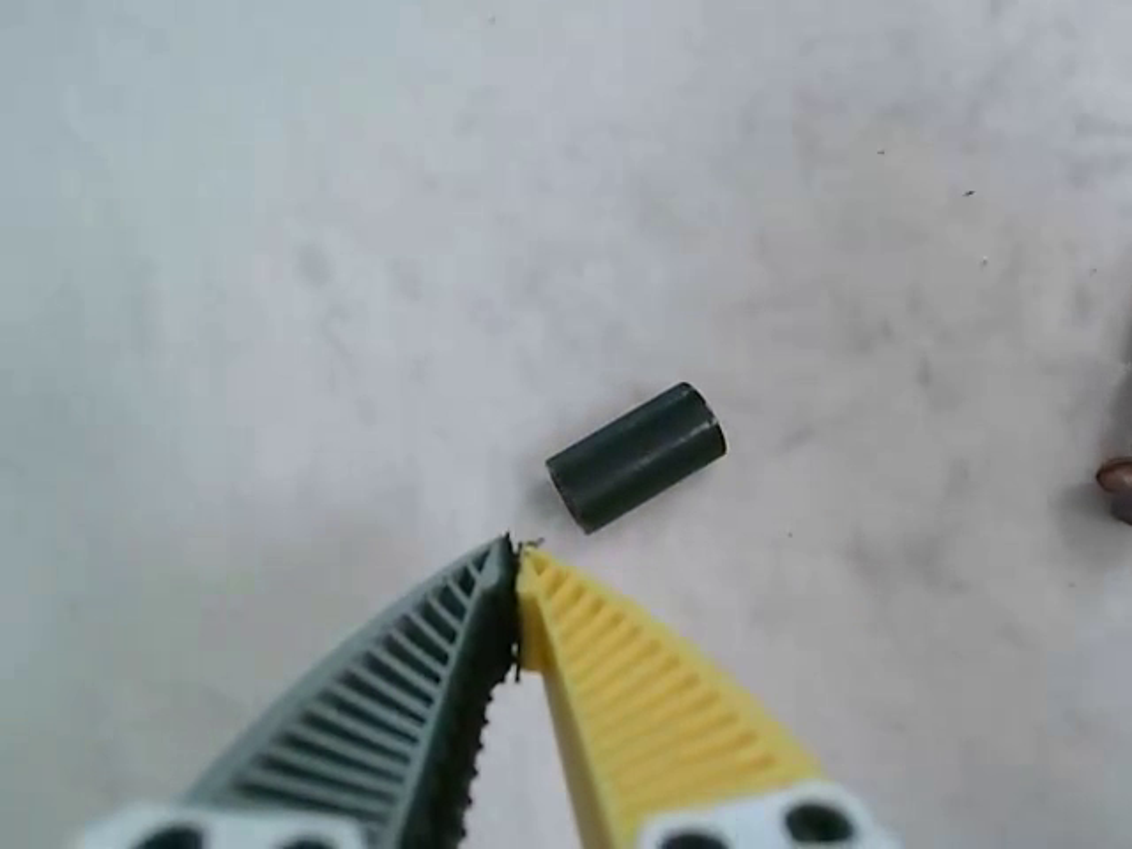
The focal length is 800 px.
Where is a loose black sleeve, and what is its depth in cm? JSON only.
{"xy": [637, 457], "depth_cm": 16.7}
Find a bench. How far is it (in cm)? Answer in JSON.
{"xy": [267, 266], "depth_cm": 20.0}
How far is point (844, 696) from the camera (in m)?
0.163
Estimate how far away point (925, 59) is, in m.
0.213
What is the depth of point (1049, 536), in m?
0.172
